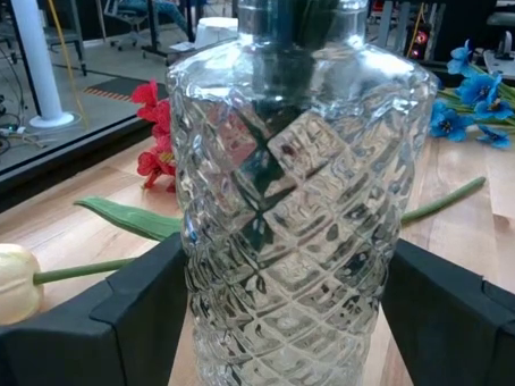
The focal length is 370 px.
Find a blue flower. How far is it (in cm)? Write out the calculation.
Pixel: (448, 124)
Endpoints: (441, 136), (454, 110)
Size in pixels = sqrt((454 - 441)^2 + (136 - 110)^2) = 29 px
Physical size: about 2.5 cm
Depth = focal length * physical size / size in pixels = 370 * 2.5 / 29 = 31.9 cm
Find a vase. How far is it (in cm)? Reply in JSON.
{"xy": [300, 112], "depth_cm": 5.9}
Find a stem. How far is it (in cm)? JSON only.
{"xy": [45, 277], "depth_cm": 15.8}
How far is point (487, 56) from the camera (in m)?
0.568
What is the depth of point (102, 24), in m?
4.343
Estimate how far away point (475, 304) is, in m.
0.065
